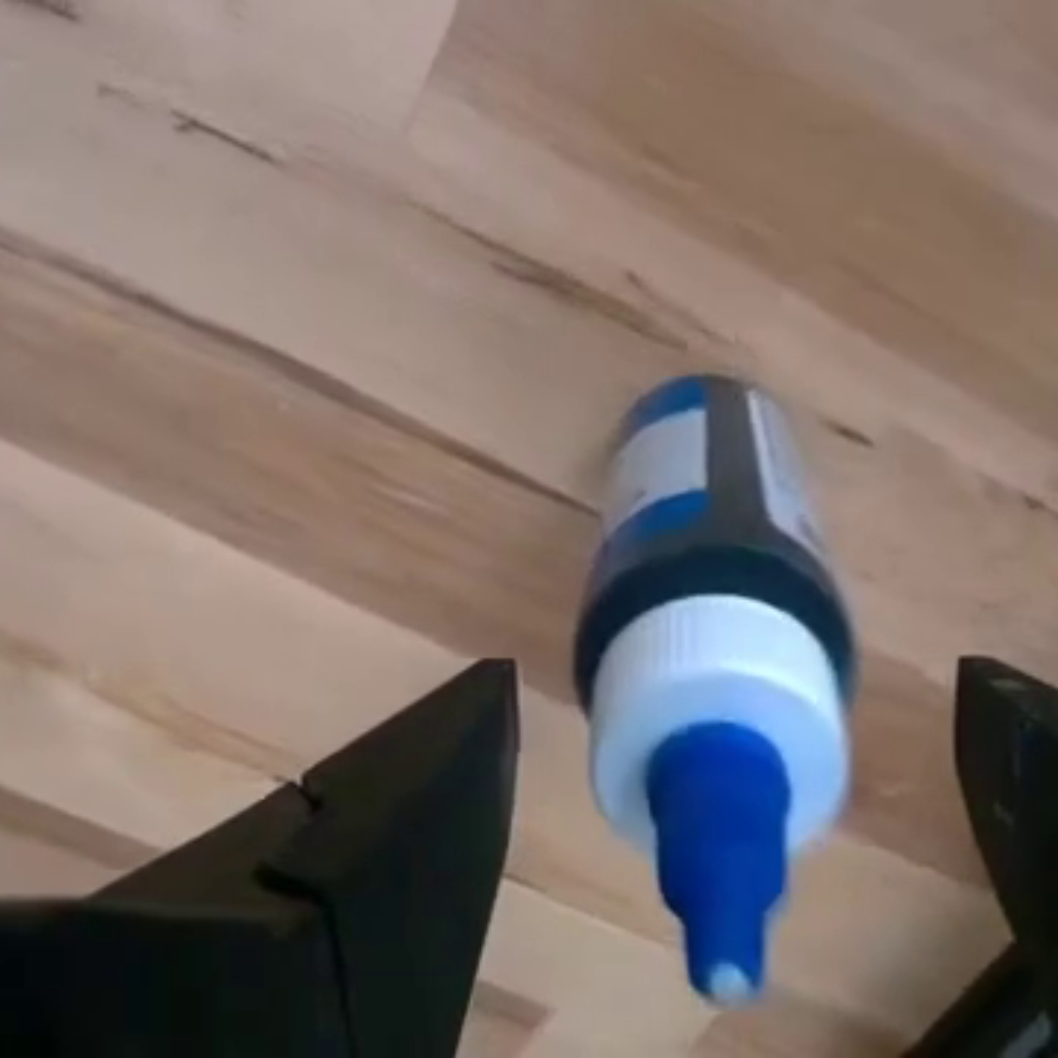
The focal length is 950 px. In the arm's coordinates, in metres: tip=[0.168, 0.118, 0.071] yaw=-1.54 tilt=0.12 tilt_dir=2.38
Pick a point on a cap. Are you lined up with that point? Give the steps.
Cap: pixel (715, 768)
Where the gripper would land: (740, 693)
Error right in the image ~ -0.003 m
Error up in the image ~ 0.006 m (as if seen from straight overhead; perspective puts the point's pixel below the landing spot)
Image right, in the arm's axes = (cos(yaw), sin(yaw)) = (cos(-1.54), sin(-1.54)) = (0.031, -1.000)
Image up, in the arm's axes = (-sin(yaw), cos(yaw)) = (1.000, 0.031)
Move = error right * image right + error up * image up = -0.003 * (0.031, -1.000) + 0.006 * (1.000, 0.031) = (0.006, 0.003) m
Target = tip + move = (0.168, 0.118) + (0.006, 0.003) = (0.174, 0.121) m
Length of the move = sqrt(0.006**2 + 0.003**2) = 0.007 m
Lined up (within 0.02 m)? 0.007 < 0.02, so yes
